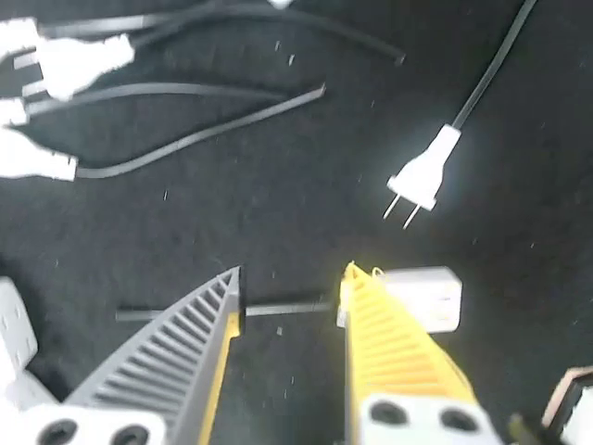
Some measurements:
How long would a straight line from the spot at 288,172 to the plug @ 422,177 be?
6.9 centimeters
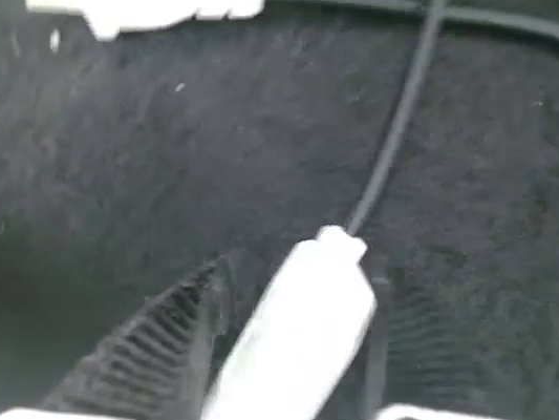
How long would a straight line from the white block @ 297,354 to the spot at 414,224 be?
4.6 centimeters
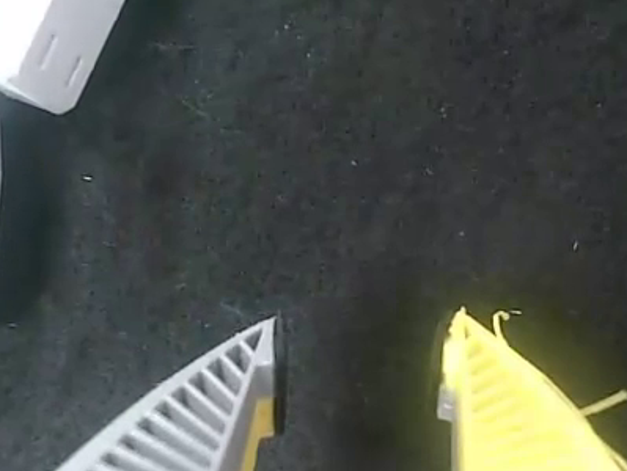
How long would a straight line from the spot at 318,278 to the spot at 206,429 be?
6.1 centimeters
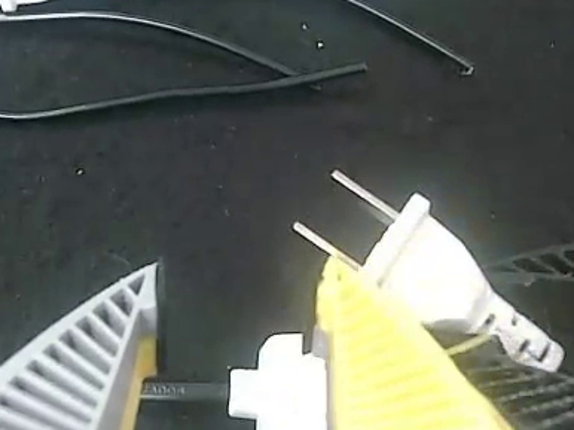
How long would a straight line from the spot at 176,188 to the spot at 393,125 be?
7.4 centimeters
